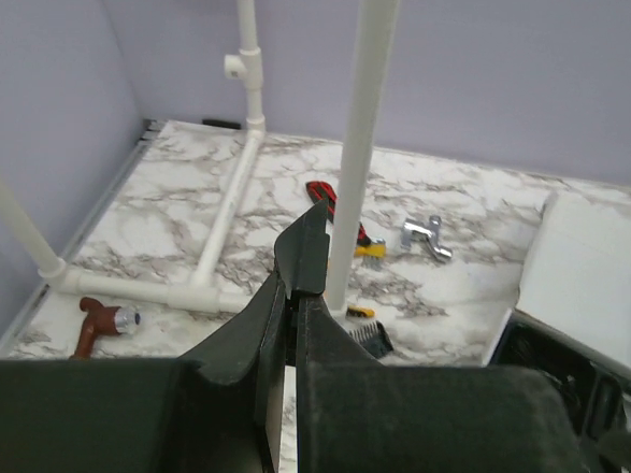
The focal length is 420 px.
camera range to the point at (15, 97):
53.7 cm
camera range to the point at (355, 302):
58.9 cm
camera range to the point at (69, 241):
66.5 cm
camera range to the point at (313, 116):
78.0 cm
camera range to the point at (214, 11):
65.9 cm
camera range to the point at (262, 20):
65.5 cm
